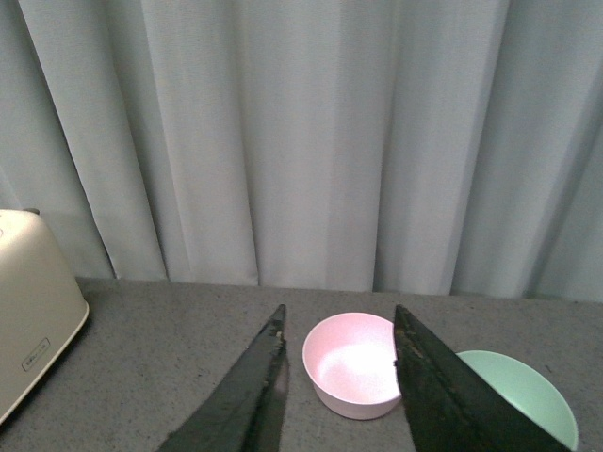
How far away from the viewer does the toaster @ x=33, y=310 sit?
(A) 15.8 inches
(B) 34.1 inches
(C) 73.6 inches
(A) 15.8 inches
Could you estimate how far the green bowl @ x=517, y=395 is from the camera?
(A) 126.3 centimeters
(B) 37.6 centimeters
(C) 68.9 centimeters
(B) 37.6 centimeters
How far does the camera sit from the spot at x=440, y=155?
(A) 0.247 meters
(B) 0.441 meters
(B) 0.441 meters
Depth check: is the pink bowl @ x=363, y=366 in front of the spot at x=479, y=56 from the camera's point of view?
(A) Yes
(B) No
(B) No
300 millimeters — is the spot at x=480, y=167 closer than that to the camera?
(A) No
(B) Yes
(A) No
